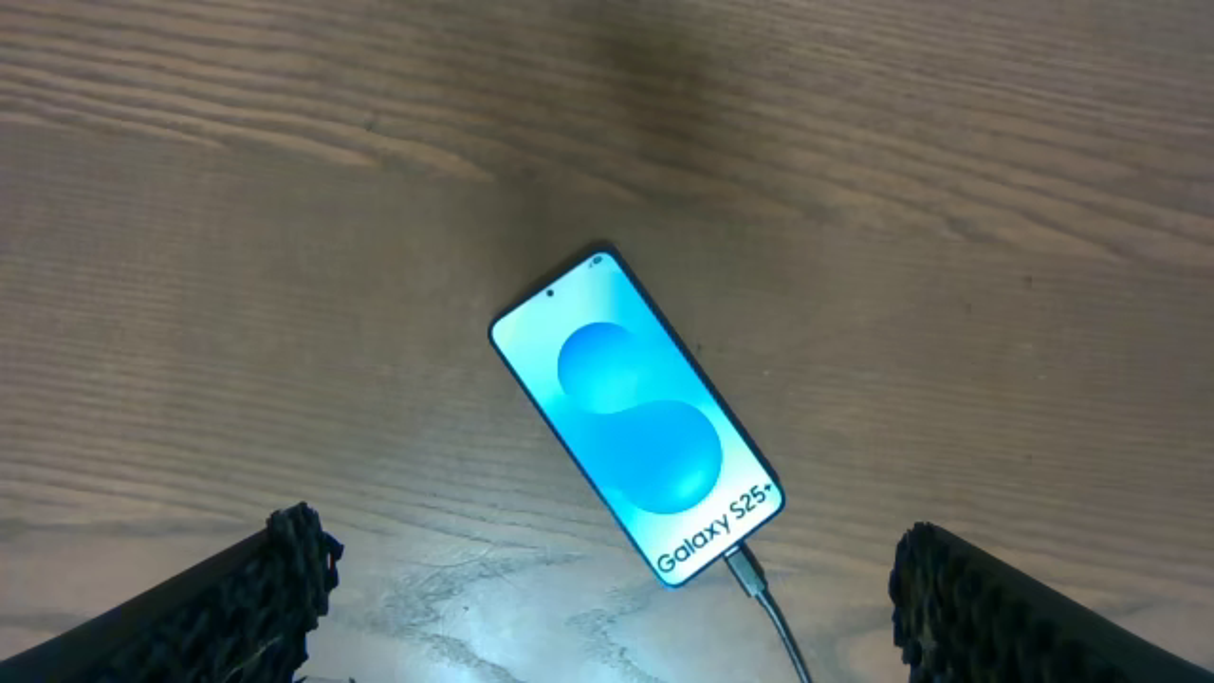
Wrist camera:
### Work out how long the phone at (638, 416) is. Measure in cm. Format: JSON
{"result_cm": 16}

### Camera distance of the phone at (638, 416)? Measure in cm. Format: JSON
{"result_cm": 30}

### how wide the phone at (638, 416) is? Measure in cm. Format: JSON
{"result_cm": 8}

